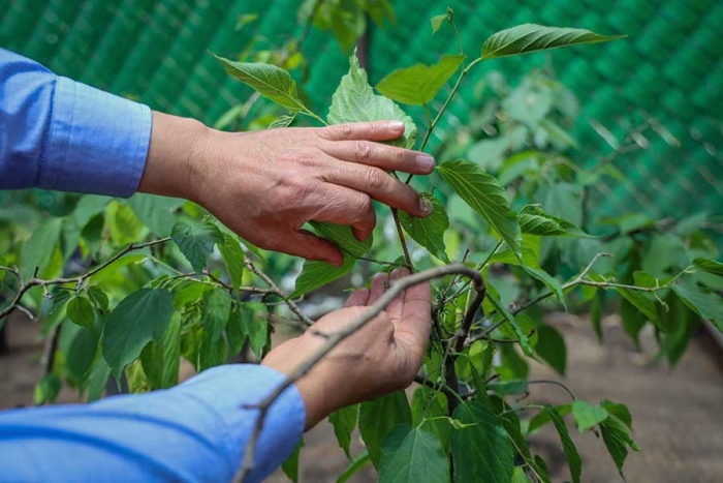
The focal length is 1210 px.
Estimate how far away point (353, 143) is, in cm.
91.3
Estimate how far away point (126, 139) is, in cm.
99.0
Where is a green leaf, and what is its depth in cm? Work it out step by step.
Pixel: (537, 39)
Edges: (482, 47), (624, 35)
Span in the image = √((624 − 482)² + (47 − 35)²) = 143 px
True span ≈ 10.6 cm
Depth = focal length × true span ÷ span in the image = 1210 × 10.6 ÷ 143 = 89.7 cm
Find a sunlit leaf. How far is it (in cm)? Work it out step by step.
Pixel: (367, 104)
Edges: (339, 85), (414, 139)
Span in the image = √((414 − 339)² + (139 − 85)²) = 92 px
True span ≈ 7.3 cm
Depth = focal length × true span ÷ span in the image = 1210 × 7.3 ÷ 92 = 96.0 cm
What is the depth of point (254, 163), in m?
0.930
